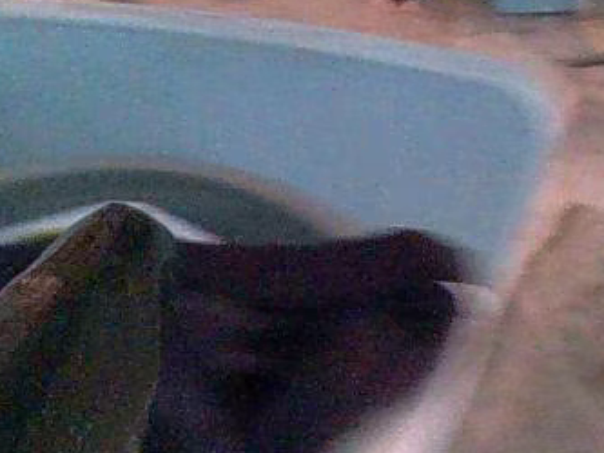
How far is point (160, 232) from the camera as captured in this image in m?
0.10

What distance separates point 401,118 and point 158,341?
0.31 m

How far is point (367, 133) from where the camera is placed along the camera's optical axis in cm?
40.0

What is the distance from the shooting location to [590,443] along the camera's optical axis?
36.10 inches

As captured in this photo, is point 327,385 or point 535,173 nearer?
point 327,385

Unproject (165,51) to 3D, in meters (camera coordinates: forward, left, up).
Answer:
(0.414, 0.075, 0.098)

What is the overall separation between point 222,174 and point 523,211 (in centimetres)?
16.6

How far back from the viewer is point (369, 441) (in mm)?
226

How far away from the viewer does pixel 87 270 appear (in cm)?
8.1

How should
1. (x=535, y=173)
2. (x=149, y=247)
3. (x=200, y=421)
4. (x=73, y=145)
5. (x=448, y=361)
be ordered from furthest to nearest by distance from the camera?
1. (x=73, y=145)
2. (x=535, y=173)
3. (x=448, y=361)
4. (x=200, y=421)
5. (x=149, y=247)

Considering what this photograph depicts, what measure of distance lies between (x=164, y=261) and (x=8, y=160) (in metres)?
0.44

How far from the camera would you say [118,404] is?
0.278ft

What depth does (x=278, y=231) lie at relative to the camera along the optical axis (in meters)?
0.39

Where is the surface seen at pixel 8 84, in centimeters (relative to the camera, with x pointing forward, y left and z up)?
(46.3, 17.9, 8.8)

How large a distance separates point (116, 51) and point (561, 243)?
919 millimetres

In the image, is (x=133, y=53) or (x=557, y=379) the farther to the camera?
(x=557, y=379)

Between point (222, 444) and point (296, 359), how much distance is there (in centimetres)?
3.9

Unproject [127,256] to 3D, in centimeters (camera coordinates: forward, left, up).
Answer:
(8.8, 2.0, -0.3)

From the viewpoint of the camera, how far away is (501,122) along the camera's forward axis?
0.37 meters

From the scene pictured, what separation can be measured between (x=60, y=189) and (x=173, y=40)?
104 millimetres

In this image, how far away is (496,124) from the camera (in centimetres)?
37.4

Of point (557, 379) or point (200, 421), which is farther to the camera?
point (557, 379)

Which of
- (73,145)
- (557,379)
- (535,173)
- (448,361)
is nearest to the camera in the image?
(448,361)
